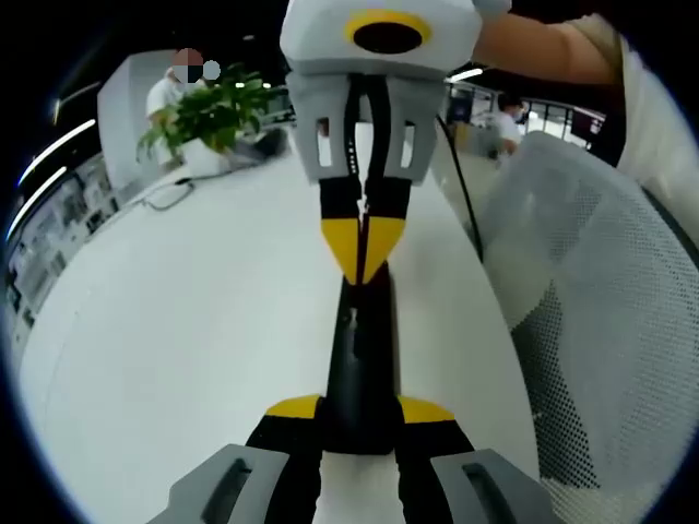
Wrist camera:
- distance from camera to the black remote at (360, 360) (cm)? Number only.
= 13.9
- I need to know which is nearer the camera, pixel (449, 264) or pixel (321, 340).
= pixel (321, 340)
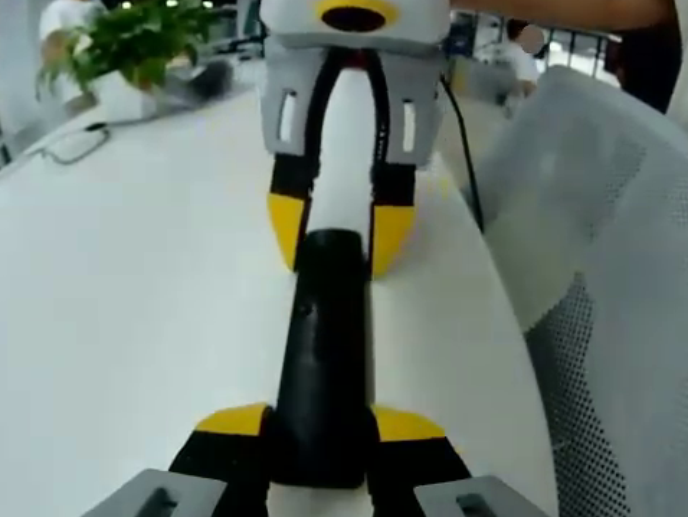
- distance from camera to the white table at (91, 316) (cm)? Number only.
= 16.0
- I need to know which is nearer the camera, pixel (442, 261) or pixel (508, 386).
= pixel (508, 386)
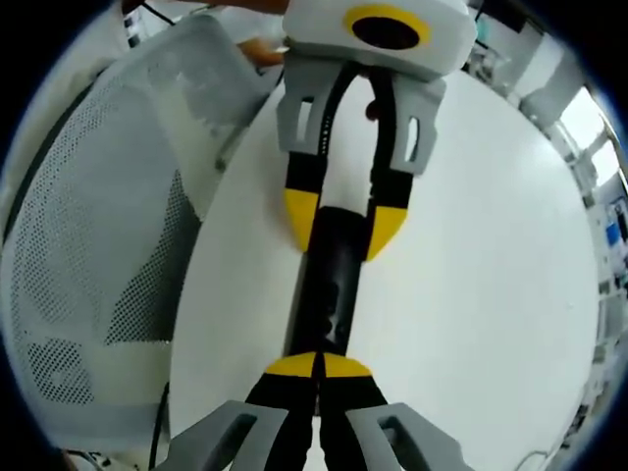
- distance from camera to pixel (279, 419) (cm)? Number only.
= 4.8
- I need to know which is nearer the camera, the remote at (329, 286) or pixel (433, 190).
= remote at (329, 286)
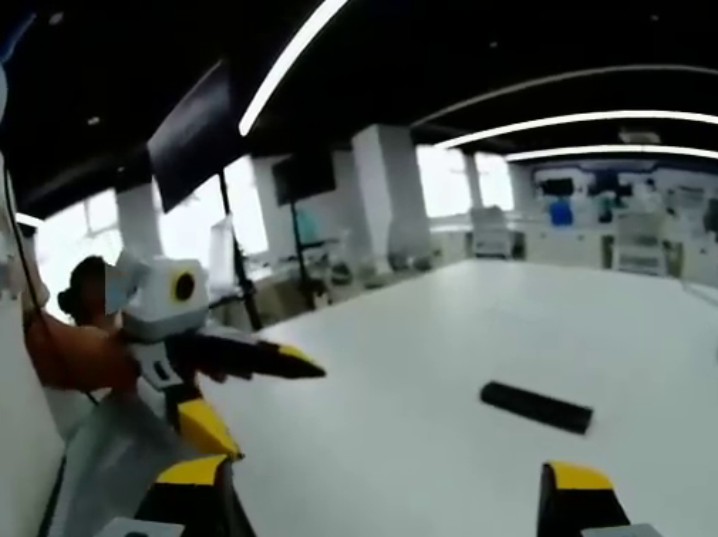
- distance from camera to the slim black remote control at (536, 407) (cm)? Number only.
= 28.0
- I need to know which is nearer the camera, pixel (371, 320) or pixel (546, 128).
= pixel (371, 320)
